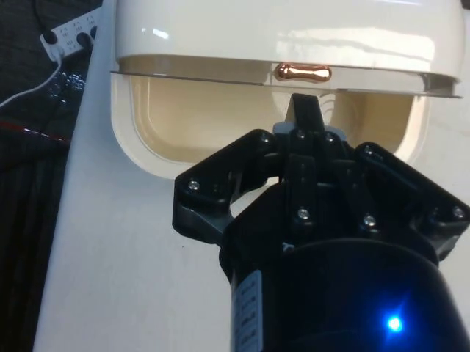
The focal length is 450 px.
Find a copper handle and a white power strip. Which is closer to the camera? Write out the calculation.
Copper handle: pixel (317, 73), depth ≈ 35.4 cm
White power strip: pixel (66, 32), depth ≈ 133.0 cm
Depths: 35.4 < 133.0
Closer: copper handle
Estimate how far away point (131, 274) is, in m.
0.659
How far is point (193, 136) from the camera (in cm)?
62.2
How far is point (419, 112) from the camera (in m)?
0.494
